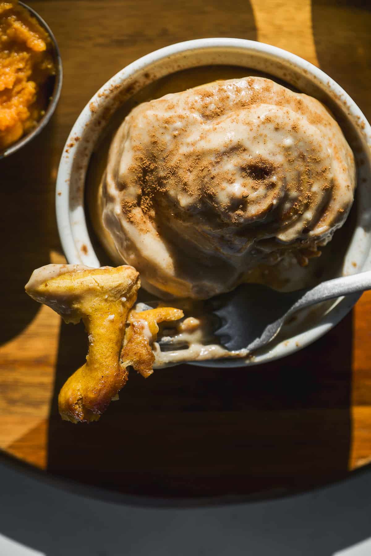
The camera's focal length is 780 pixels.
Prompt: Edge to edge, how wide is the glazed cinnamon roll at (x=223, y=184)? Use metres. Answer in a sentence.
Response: The width across the glazed cinnamon roll at (x=223, y=184) works out to 0.092 m.

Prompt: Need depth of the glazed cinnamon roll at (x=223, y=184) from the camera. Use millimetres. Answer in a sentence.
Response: The glazed cinnamon roll at (x=223, y=184) sits 265 mm from the camera.

